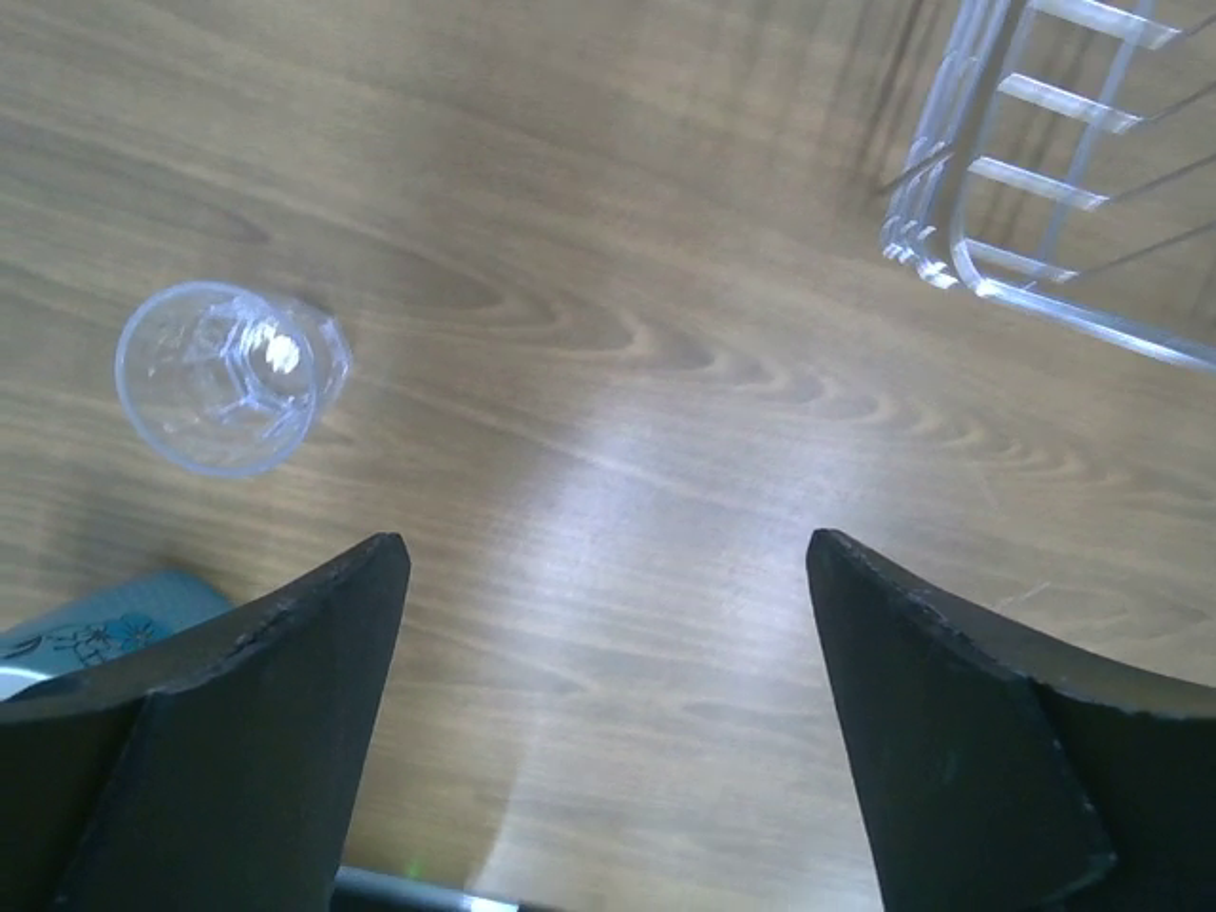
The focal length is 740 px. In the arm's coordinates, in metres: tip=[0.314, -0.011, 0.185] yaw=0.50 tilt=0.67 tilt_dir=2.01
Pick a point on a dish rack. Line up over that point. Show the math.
Dish rack: pixel (1053, 189)
Where the gripper would land: (588, 418)
Gap right in the picture: about 0.196 m
Gap up in the picture: about 0.096 m
Picture right, in the arm's axes = (cos(yaw), sin(yaw)) = (cos(0.50), sin(0.50)) = (0.878, 0.479)
Picture up, in the arm's axes = (-sin(yaw), cos(yaw)) = (-0.479, 0.878)
Move = gap right * picture right + gap up * picture up = 0.196 * (0.878, 0.479) + 0.096 * (-0.479, 0.878) = (0.126, 0.178) m
Goal = tip + move = (0.314, -0.011) + (0.126, 0.178) = (0.440, 0.167) m
Length of the move = sqrt(0.126^2 + 0.178^2) = 0.218 m
Lined up before moving (within 0.02 m)? 0.218 >= 0.02, so no
